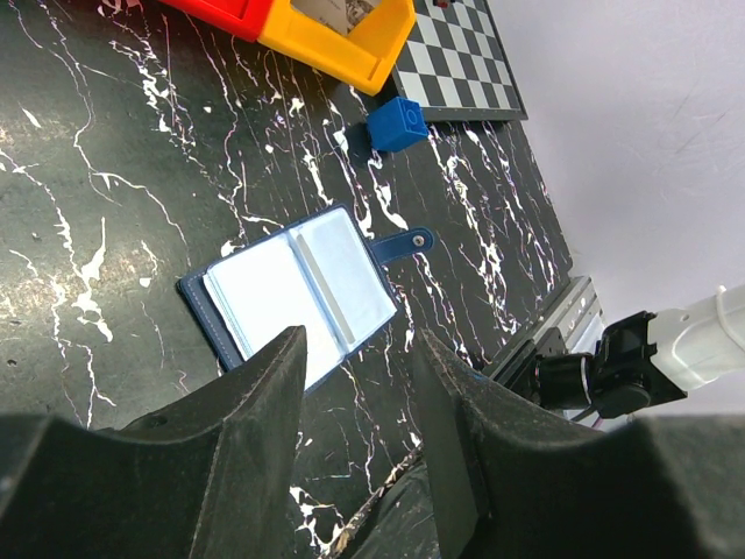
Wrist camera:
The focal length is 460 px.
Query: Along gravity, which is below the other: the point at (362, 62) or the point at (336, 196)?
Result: the point at (336, 196)
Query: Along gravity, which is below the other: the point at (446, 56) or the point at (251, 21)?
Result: the point at (446, 56)
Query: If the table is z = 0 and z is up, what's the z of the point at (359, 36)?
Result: 3.2 centimetres
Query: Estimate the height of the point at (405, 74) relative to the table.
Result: 2.1 centimetres
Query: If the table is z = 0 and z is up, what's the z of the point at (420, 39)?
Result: 2.1 centimetres
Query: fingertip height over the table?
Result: 14.2 centimetres
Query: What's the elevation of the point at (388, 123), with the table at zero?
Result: 2.6 centimetres
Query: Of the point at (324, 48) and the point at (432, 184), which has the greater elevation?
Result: the point at (324, 48)
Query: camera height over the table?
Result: 24.9 centimetres
